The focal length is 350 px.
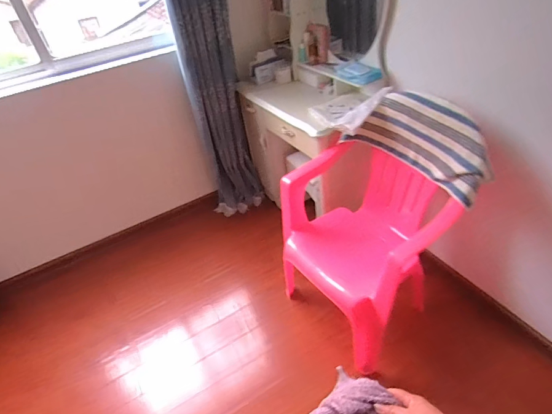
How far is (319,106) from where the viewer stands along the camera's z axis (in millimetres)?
1442

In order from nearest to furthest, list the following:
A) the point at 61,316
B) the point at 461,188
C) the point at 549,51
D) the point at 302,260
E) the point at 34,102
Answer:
the point at 549,51 < the point at 461,188 < the point at 302,260 < the point at 34,102 < the point at 61,316

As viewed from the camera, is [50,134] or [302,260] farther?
[50,134]

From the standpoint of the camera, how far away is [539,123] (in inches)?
38.88

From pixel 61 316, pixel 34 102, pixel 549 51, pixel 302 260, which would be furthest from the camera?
pixel 61 316

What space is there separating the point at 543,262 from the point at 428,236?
1.704 ft

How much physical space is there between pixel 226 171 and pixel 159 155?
0.415m

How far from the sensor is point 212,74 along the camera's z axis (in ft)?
5.393

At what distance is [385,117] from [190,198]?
1.343m

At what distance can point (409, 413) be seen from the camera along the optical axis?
1.569 ft

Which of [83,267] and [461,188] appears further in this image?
[83,267]

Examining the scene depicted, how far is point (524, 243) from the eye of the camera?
1404mm

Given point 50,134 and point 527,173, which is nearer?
point 527,173

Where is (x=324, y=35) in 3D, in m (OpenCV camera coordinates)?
(0.217, -0.769, 1.558)

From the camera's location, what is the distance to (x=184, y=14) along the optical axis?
1.432 m

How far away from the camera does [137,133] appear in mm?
1952

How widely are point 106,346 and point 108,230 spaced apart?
0.674 meters

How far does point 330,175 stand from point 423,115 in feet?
1.539

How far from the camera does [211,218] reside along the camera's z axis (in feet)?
7.296

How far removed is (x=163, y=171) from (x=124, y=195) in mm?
262

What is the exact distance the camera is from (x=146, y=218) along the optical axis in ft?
6.972

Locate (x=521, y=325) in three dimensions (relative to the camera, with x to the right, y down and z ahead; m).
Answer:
(1.125, 0.545, 1.589)

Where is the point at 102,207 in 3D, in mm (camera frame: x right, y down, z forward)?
(-993, 2, 1983)
